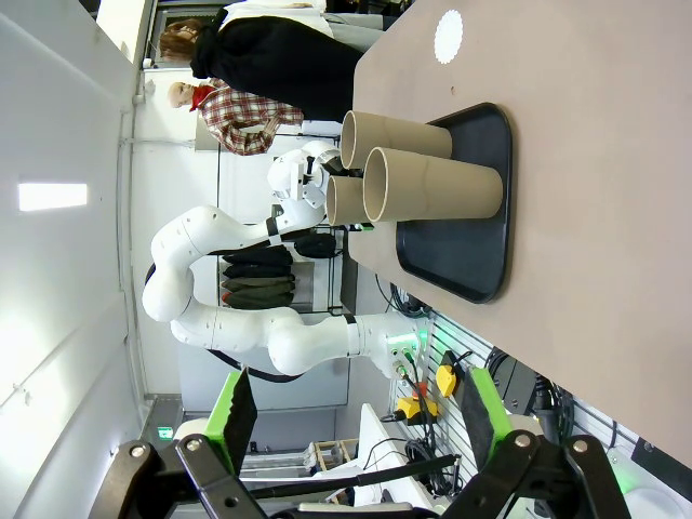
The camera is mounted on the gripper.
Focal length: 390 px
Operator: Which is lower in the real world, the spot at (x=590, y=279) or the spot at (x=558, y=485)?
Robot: spot at (x=590, y=279)
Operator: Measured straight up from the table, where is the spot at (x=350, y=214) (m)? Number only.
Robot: 0.133
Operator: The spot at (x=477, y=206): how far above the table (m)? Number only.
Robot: 0.038
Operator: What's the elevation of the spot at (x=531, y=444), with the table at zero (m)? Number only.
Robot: 0.234
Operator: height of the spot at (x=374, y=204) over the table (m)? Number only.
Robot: 0.151
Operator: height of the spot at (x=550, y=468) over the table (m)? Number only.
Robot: 0.231
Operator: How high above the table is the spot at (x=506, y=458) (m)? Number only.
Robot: 0.243
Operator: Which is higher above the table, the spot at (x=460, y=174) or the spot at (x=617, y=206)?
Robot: spot at (x=460, y=174)
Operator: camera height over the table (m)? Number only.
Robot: 0.305
